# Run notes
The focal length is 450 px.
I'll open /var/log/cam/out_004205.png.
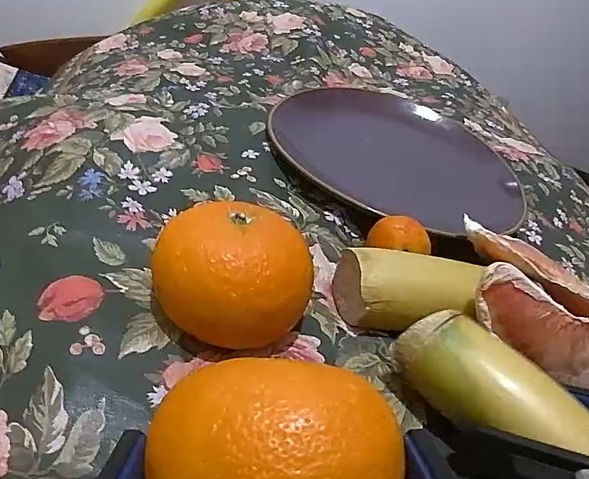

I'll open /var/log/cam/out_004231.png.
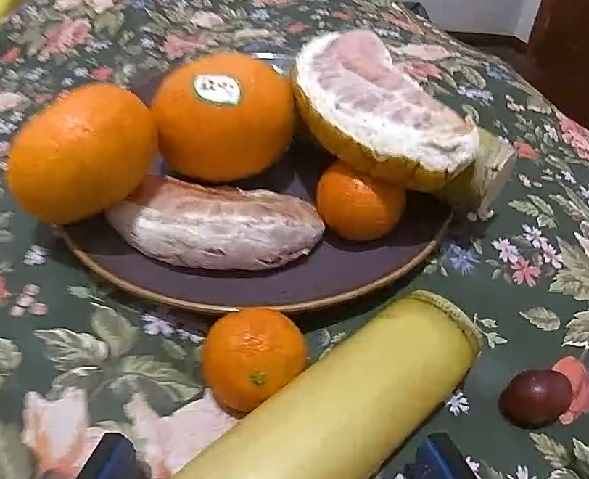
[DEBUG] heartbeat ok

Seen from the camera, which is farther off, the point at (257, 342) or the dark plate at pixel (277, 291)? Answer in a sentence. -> Of the point at (257, 342) and the dark plate at pixel (277, 291), the more remote from the camera is the dark plate at pixel (277, 291).
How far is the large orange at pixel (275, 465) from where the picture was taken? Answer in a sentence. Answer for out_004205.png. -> In camera coordinates, the large orange at pixel (275, 465) has a depth of 8.1 centimetres.
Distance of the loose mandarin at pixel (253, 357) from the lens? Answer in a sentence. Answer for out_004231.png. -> Measured from the camera, the loose mandarin at pixel (253, 357) is 12.6 centimetres away.
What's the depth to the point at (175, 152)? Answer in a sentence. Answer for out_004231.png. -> Measured from the camera, the point at (175, 152) is 18.6 centimetres away.
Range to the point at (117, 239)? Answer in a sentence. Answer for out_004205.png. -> The distance from the camera to the point at (117, 239) comes out to 19.5 centimetres.
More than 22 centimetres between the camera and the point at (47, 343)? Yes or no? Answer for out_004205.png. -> no
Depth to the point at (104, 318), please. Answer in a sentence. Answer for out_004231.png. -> Looking through the camera, the point at (104, 318) is about 15.5 centimetres away.
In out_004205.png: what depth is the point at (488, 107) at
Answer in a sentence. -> The camera depth at the point at (488, 107) is 62.8 centimetres.
